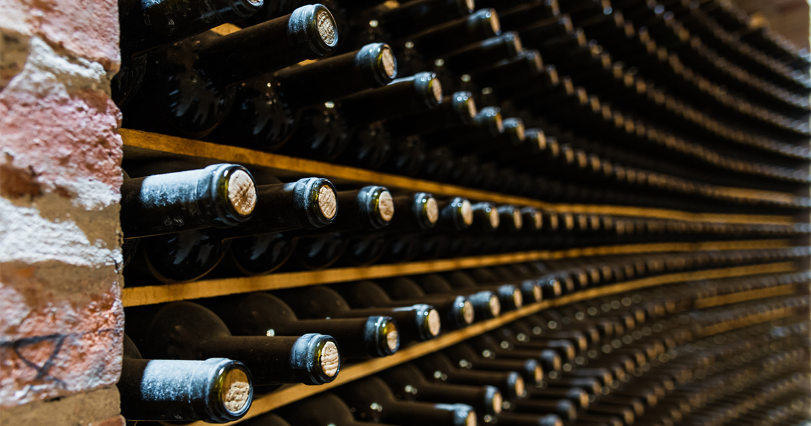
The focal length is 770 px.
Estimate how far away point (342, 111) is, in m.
0.63
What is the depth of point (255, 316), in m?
0.60
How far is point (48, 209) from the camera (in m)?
0.39
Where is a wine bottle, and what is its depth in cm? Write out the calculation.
Position in the image: (217, 340)
Edge pixels: (126, 320), (339, 368)
Size in pixels = √((339 - 126)² + (368 - 320)²) = 218 px
Actual size ≈ 14.0 cm
Distance from the camera = focal length · actual size / size in pixels = 770 · 14.0 / 218 = 49.4 cm
